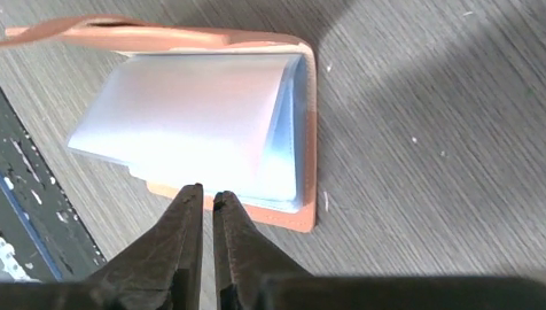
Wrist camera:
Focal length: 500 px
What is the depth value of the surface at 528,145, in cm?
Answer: Approximately 19 centimeters.
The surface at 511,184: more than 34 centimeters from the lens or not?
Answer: No.
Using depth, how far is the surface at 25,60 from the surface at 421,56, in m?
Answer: Approximately 0.25 meters.
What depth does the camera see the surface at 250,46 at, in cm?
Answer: Approximately 21 centimeters.
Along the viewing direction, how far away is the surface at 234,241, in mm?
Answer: Approximately 101 millimeters.
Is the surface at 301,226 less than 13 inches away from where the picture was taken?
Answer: Yes.
